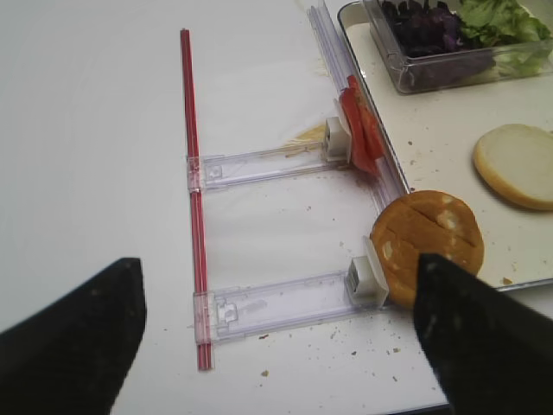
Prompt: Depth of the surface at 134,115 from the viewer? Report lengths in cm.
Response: 44.3 cm

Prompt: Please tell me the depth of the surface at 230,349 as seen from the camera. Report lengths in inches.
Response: 12.3 in

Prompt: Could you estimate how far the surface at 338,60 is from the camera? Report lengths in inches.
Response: 19.4 in

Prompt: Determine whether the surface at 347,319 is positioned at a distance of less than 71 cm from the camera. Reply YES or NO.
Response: YES

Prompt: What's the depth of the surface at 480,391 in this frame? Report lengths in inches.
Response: 3.5 in

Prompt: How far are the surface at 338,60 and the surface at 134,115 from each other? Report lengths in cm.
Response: 23.6 cm

